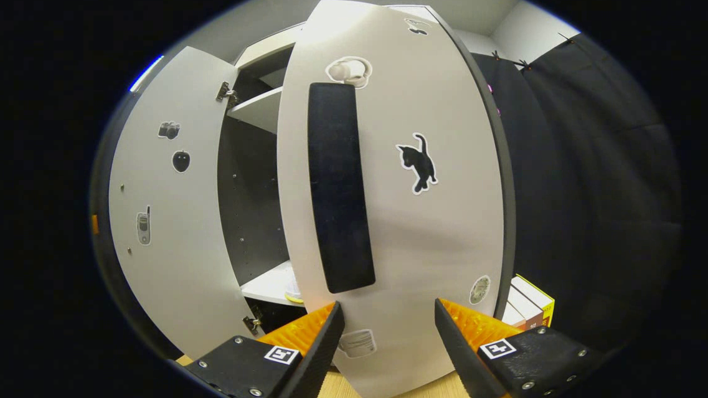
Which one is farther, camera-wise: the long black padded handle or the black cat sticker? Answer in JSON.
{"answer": "black cat sticker"}
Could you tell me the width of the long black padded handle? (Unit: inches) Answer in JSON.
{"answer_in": 1.4}
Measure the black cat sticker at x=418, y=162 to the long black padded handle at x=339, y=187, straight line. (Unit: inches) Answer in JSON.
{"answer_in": 2.8}
